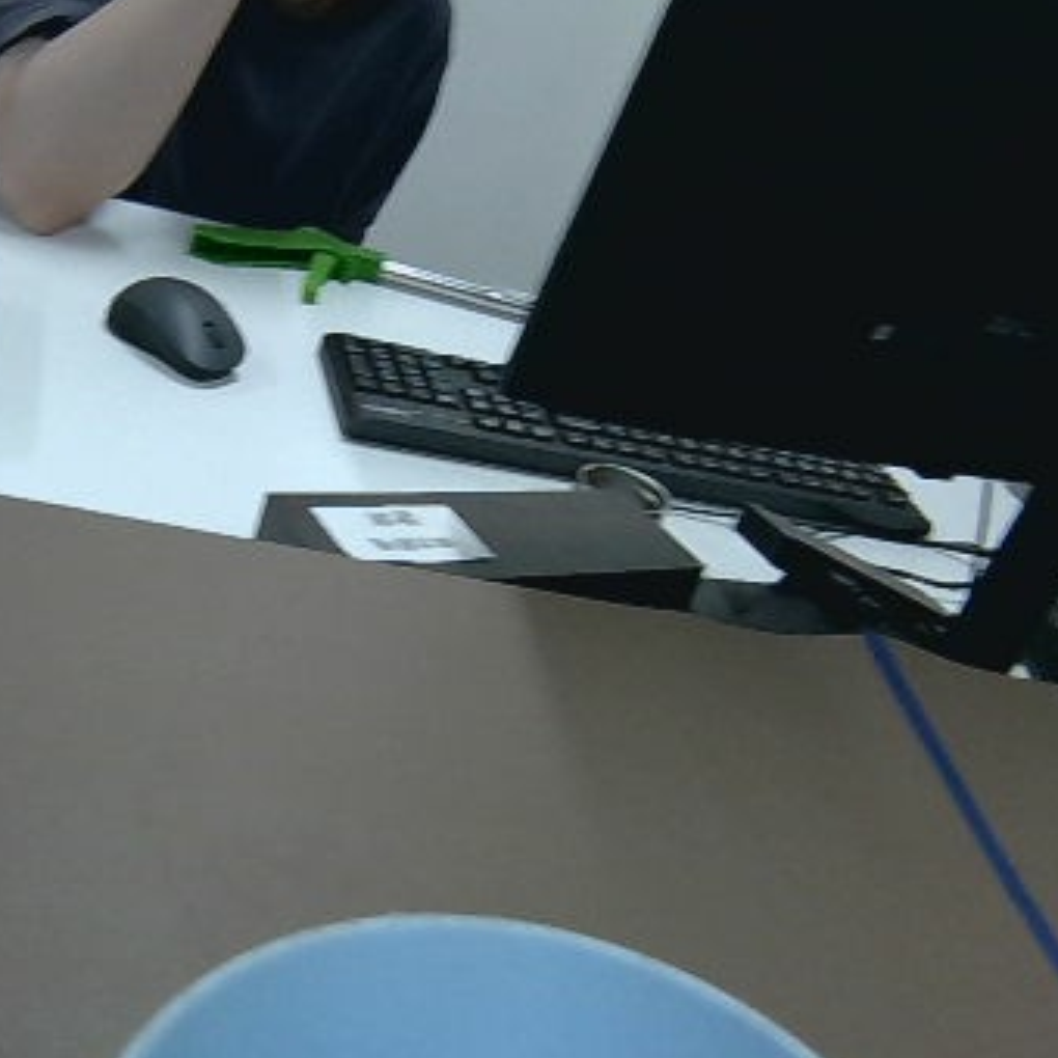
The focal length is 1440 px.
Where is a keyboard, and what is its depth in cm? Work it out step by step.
Location: (399, 393)
Edges: (327, 382), (909, 498)
Size in pixels = sqrt((909 - 327)**2 + (498 - 382)**2) = 593 px
Real size ~ 39.8 cm
Distance from the camera = focal length * real size / size in pixels = 1440 * 39.8 / 593 = 96.6 cm
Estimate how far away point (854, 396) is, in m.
0.665
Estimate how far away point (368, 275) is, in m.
1.066
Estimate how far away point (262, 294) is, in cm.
102.5
